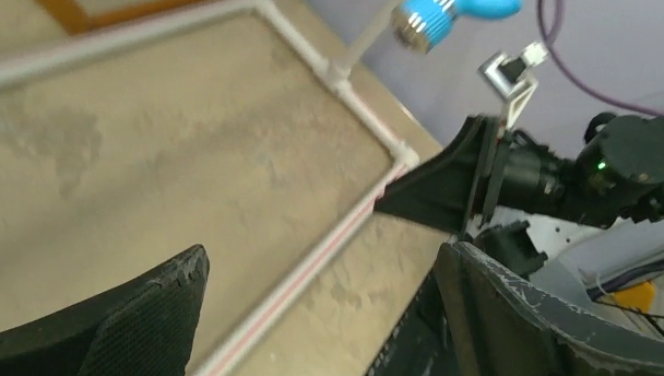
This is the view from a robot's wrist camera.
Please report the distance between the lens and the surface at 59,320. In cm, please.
Somewhere near 9.0 centimeters.
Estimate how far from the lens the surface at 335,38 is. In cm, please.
The camera is 89.4 centimeters from the surface at 335,38.
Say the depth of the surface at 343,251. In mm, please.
About 636 millimeters.
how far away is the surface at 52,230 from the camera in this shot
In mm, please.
Approximately 466 millimeters.
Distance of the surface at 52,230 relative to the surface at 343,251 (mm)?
About 335 millimeters apart.
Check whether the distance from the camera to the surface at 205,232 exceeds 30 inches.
No
